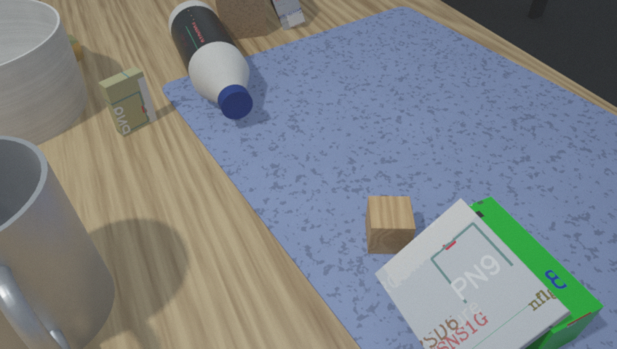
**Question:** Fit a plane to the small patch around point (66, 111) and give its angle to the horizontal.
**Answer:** Around 86°

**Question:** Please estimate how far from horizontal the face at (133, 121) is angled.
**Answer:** Around 90°

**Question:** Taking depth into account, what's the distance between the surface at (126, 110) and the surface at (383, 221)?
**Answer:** Around 260 mm

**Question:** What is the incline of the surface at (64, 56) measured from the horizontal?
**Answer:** Around 89°

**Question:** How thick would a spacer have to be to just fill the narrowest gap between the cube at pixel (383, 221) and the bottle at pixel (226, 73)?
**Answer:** Around 152 mm

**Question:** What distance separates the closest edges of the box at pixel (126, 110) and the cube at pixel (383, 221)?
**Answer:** Around 235 mm

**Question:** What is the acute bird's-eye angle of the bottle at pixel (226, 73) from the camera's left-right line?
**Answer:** Around 67°

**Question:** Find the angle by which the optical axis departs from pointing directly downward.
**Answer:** Around 46°

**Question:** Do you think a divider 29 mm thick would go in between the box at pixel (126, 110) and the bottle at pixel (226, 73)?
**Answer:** Yes

